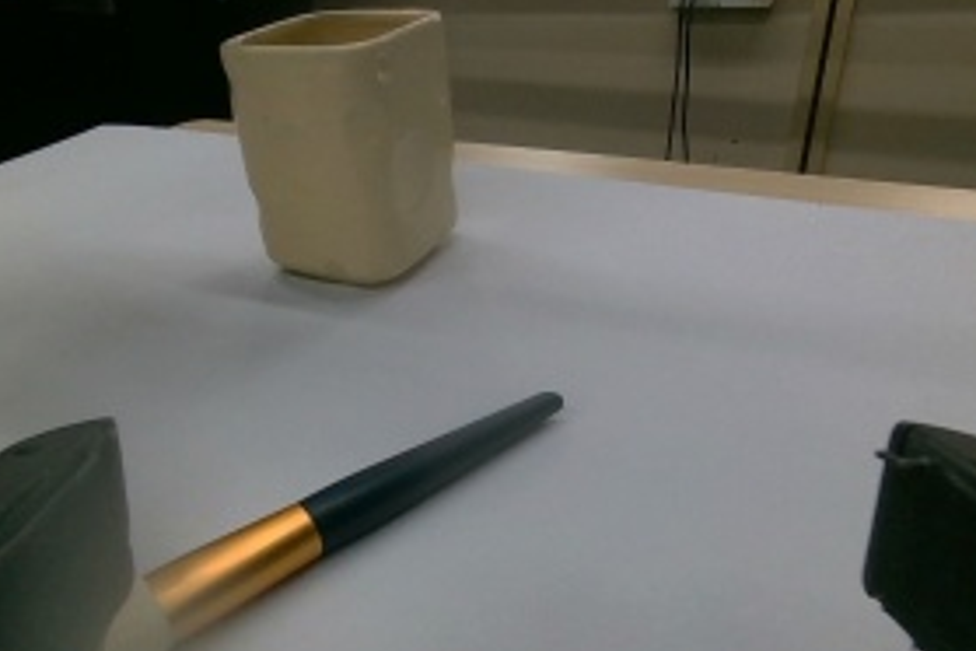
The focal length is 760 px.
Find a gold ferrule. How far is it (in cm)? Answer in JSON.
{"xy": [218, 579], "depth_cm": 20.4}
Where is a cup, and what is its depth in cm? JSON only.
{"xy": [341, 103], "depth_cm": 30.9}
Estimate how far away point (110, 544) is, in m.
0.085
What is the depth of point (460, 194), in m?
0.452
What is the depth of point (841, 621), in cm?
18.9
